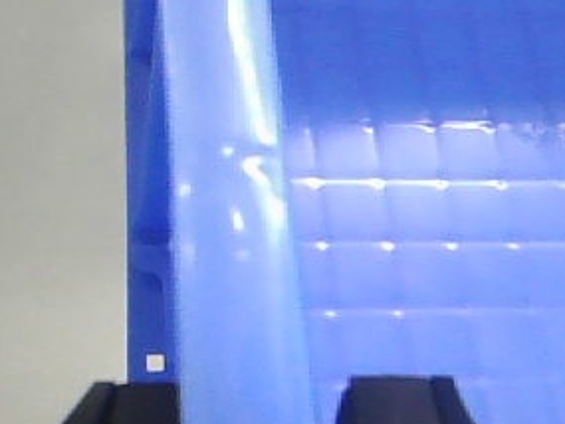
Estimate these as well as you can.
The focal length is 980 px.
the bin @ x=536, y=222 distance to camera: 31.4 cm.
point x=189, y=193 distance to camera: 10.4 cm.
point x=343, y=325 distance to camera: 28.5 cm.
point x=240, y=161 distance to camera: 10.8 cm.
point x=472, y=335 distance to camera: 28.4 cm.
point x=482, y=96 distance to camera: 32.8 cm.
